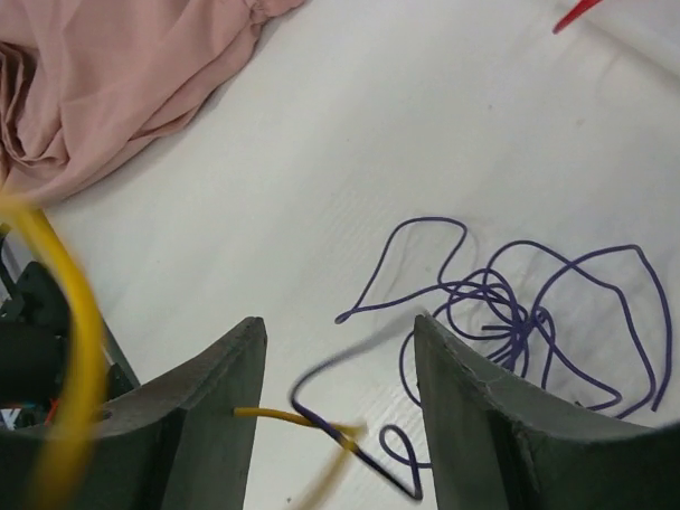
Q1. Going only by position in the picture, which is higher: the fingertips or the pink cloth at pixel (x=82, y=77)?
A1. the pink cloth at pixel (x=82, y=77)

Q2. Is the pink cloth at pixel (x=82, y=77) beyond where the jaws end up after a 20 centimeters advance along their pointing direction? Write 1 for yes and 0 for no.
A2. 1

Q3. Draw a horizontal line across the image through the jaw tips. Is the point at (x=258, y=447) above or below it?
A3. below

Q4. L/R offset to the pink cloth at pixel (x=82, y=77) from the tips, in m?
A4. left: 0.199

